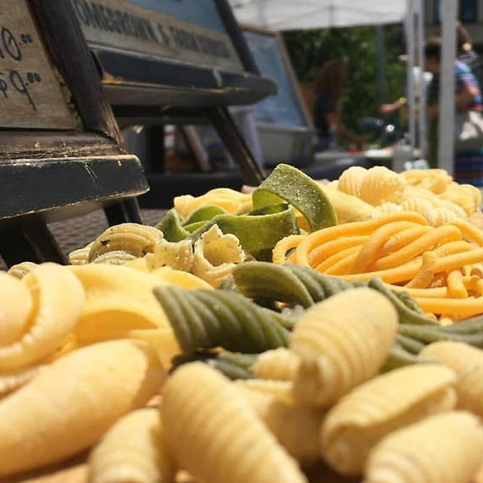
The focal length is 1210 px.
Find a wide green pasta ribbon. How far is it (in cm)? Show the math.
Position in the image: (240, 225)
Endpoints: (155, 225), (296, 227)
Span in the image = sqrt((296 - 155)^2 + (227 - 225)^2) = 141 px
True span: about 5.0 cm
Distance = focal length * true span / span in the image = 1210 * 5.0 / 141 = 42.9 cm
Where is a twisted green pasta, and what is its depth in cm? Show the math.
Position in the image: (222, 320)
Endpoints: (155, 295), (289, 336)
Span in the image = sqrt((289 - 155)^2 + (336 - 295)^2) = 140 px
True span: about 3.6 cm
Distance = focal length * true span / span in the image = 1210 * 3.6 / 140 = 31.1 cm
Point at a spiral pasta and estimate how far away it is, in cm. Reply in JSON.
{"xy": [3, 314], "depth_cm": 28.3}
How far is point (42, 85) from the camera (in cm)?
50.4
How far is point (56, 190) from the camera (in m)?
0.44
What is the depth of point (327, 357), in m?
0.27
